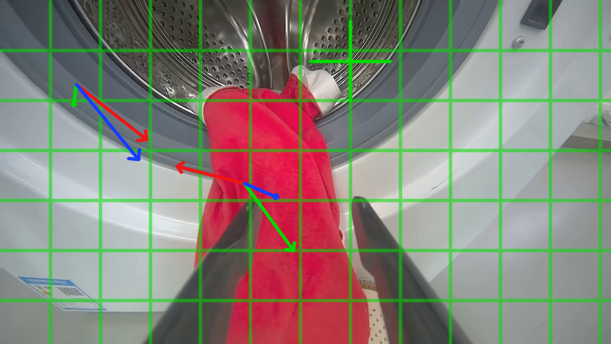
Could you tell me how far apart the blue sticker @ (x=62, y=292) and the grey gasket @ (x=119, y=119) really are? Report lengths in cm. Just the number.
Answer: 32.2
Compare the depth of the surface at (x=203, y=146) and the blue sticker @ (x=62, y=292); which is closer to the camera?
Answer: surface at (x=203, y=146)
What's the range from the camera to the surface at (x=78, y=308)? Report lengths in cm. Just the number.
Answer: 37.0
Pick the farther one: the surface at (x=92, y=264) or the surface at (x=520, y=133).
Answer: surface at (x=92, y=264)
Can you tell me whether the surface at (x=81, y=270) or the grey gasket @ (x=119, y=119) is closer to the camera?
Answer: grey gasket @ (x=119, y=119)
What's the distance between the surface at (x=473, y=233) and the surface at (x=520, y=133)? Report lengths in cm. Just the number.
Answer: 15.1
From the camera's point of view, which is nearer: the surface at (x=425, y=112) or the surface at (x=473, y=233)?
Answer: surface at (x=425, y=112)
